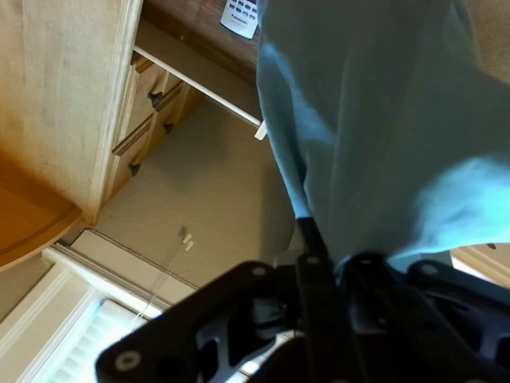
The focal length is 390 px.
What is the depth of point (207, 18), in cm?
55.7
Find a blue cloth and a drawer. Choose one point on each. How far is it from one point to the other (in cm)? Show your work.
Blue cloth: at (431, 161), depth ~ 13.2 cm
Drawer: at (131, 149), depth ~ 77.6 cm
Offset across the image ~ 30.4 cm
Depth offset = 77.6 - 13.2 = 64.4 cm
Straight-line distance = sqrt(offset across the image**2 + depth offset**2) = sqrt(30.4**2 + 64.4**2) = 71.2 cm
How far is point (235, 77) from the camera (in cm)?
59.5
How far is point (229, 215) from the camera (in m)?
1.006
